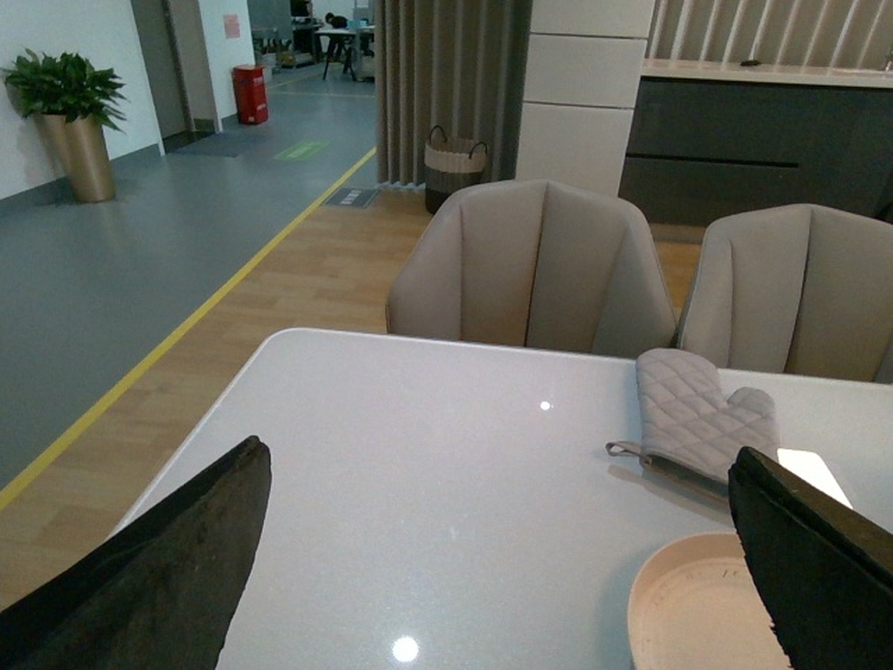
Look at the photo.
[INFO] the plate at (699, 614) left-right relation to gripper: right
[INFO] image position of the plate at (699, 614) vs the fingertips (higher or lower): lower
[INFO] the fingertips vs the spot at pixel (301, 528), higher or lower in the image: higher
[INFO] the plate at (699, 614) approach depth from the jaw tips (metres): 0.19
